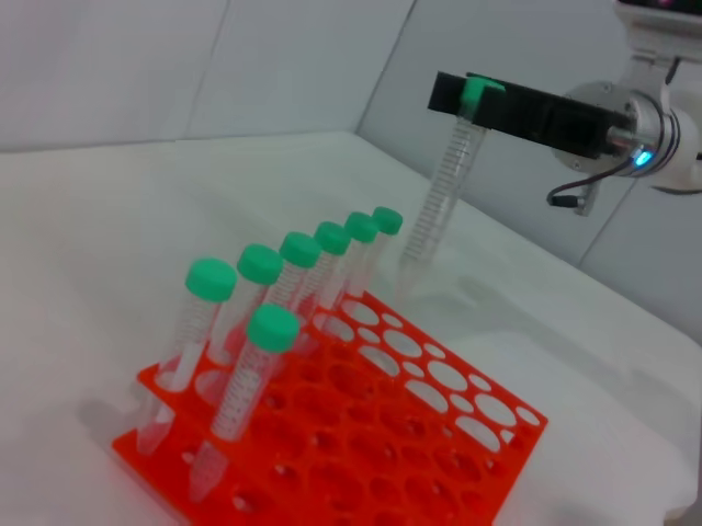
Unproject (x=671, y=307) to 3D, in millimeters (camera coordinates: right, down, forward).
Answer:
(445, 56, 916)

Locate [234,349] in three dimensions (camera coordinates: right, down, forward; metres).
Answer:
(-0.056, 0.043, 0.345)

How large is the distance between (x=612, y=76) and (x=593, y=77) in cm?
2.3

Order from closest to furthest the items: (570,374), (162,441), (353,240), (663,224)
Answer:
(162,441), (353,240), (570,374), (663,224)

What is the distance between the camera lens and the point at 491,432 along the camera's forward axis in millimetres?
433

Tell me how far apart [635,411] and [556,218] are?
38.0 centimetres

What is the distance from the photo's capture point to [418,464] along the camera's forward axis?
36.0cm

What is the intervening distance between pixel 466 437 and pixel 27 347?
10.15 inches

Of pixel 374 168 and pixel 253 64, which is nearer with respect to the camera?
pixel 253 64

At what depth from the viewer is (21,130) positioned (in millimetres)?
547

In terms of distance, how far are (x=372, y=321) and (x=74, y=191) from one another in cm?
26.2

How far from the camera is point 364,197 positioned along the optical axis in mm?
821

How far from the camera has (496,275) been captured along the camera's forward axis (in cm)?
78.6

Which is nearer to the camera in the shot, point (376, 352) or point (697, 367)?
point (376, 352)

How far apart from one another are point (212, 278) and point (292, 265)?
0.072m

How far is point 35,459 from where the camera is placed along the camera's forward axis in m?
0.322

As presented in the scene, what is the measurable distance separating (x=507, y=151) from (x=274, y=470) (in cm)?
76.1

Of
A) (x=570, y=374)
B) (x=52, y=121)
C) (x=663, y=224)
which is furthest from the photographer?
(x=663, y=224)

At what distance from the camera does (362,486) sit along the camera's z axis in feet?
1.030

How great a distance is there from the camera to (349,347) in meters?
0.415

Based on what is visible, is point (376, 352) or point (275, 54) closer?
point (376, 352)

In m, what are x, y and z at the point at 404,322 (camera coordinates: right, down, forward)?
(0.043, 0.040, 0.472)

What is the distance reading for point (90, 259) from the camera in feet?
1.553
